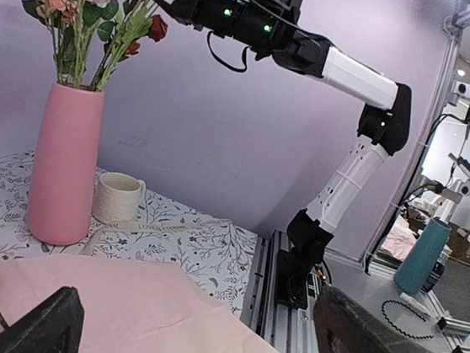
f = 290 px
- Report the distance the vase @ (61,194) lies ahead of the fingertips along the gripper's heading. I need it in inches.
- 11.5 inches forward.
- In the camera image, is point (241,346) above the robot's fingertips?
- No.
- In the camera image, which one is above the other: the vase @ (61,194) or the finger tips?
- The vase @ (61,194).
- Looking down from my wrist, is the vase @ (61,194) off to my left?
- yes
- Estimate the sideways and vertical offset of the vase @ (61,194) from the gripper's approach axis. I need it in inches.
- 8.6 inches left, then 5.5 inches down.
